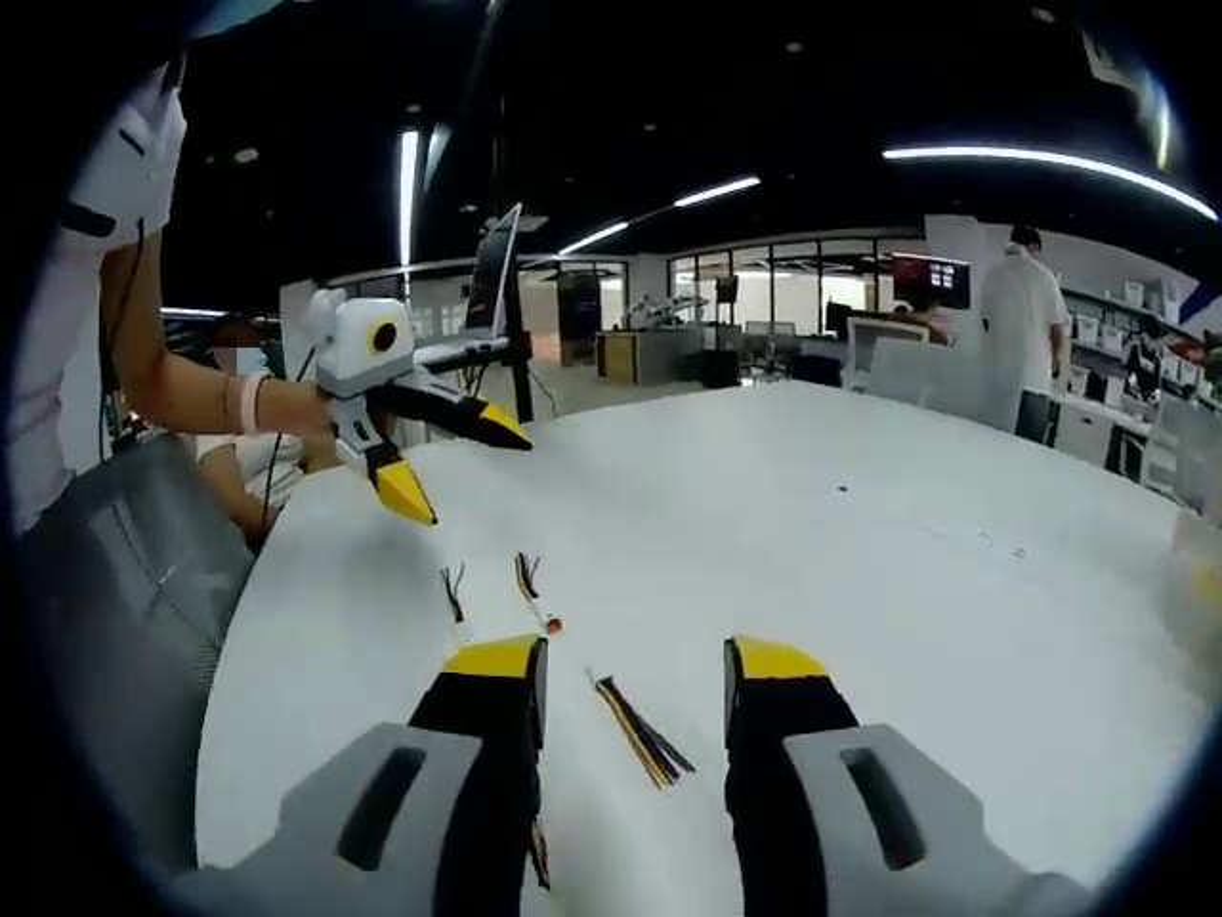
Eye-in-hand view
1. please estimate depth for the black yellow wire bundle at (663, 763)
141 mm
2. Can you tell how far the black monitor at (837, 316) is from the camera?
4363 mm
